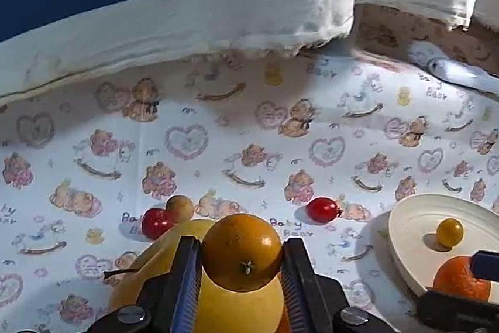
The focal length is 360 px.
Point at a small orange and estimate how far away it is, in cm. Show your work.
Pixel: (245, 253)
Endpoints: (201, 253), (282, 253)
Apparent size = 282 - 201 = 81 px
True size ≈ 2.6 cm
Depth = focal length · true size / apparent size = 360 · 2.6 / 81 = 11.6 cm
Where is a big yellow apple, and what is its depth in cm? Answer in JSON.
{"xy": [224, 326], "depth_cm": 14.7}
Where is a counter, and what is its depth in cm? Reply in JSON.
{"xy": [17, 172], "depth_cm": 28.0}
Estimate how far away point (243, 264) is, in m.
0.109
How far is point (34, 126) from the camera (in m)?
0.270
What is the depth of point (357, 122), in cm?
32.3
